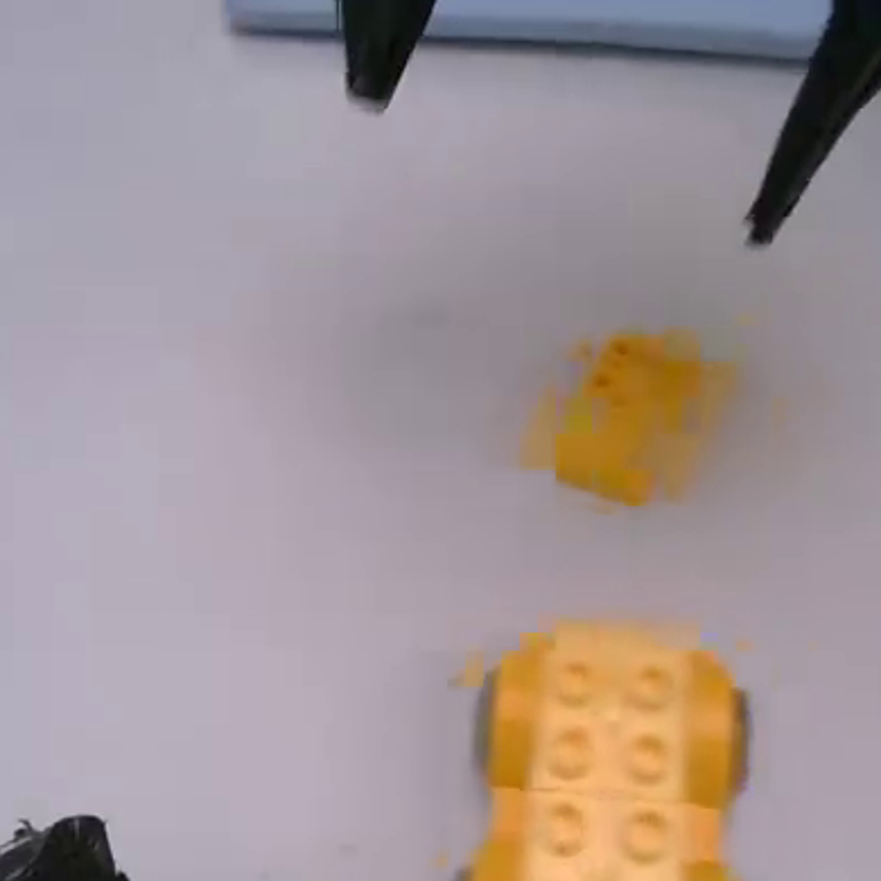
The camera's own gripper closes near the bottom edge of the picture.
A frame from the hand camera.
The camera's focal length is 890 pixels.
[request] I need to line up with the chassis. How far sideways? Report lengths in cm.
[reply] right by 1.3
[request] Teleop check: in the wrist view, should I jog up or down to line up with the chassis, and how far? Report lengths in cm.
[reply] down by 5.7
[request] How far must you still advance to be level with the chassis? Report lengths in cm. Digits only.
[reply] 5.5
